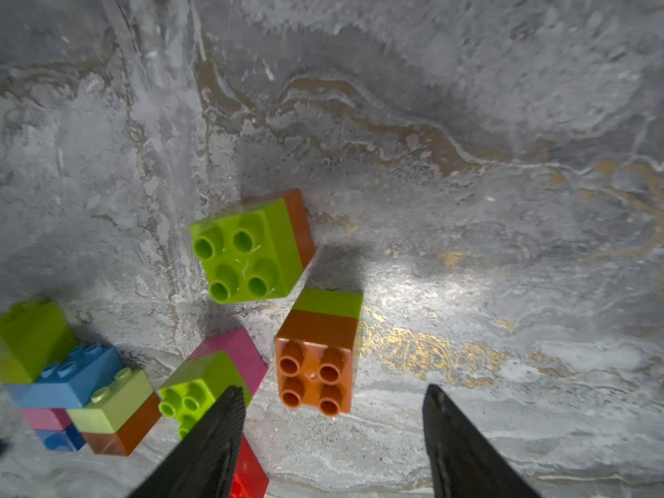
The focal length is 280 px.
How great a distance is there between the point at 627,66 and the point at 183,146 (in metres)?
0.173

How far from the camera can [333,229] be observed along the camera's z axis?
131mm

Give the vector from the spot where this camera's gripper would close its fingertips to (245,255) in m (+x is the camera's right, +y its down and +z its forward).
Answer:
(-0.033, -0.047, 0.003)

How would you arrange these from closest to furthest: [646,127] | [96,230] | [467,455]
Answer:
[467,455] < [646,127] < [96,230]

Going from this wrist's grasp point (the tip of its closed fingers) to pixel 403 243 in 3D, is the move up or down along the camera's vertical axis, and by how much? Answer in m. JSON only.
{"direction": "up", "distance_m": 0.051}

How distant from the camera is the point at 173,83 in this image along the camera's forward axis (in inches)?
4.89

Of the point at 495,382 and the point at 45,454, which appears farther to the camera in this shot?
the point at 45,454

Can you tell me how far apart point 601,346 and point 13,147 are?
31.3 cm

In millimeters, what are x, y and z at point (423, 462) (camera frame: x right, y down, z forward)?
(55, 120, 169)

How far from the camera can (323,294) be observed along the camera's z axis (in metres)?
0.139

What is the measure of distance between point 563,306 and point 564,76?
8.5 cm

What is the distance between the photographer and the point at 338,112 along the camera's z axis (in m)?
0.113

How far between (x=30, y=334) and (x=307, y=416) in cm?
18.3

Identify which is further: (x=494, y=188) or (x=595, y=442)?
(x=595, y=442)

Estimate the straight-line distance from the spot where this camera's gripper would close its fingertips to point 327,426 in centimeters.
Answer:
9.7

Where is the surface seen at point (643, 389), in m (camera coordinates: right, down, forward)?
(0.139, 0.059, 0.124)

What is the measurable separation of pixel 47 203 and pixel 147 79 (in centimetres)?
10.3

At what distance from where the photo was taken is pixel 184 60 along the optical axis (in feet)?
0.392

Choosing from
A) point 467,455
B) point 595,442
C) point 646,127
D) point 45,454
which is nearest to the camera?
point 467,455

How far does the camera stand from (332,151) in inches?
4.67

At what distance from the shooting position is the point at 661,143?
9.3 cm

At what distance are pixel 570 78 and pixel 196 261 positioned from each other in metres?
0.179

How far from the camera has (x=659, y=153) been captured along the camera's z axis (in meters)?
0.094

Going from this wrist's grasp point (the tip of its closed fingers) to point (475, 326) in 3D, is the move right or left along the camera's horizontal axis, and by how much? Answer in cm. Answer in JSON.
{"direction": "right", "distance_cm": 6.6}

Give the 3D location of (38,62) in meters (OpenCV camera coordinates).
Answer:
(-0.143, -0.085, 0.136)

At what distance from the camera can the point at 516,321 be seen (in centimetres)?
12.6
